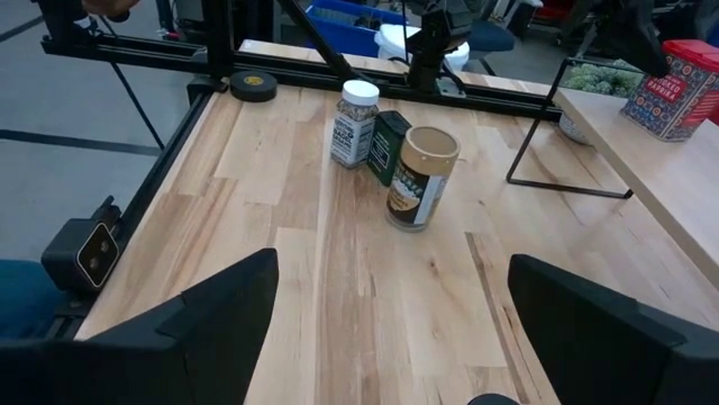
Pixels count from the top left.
Query: length the tan cylinder at pixel (430, 146) please
Result: 11.9 cm.
Query: How long is the white-lidded jar at pixel (353, 129) from one end to the other?
Result: 11.2 cm.
Query: What's the camera depth reading for the white-lidded jar at pixel (353, 129)?
Result: 45.9 cm.
Query: How far from the camera would you say the tan cylinder at pixel (430, 146) is?
Result: 38.5 cm.
Query: In the real world, how wide is the tan cylinder at pixel (430, 146)?
Result: 5.4 cm.
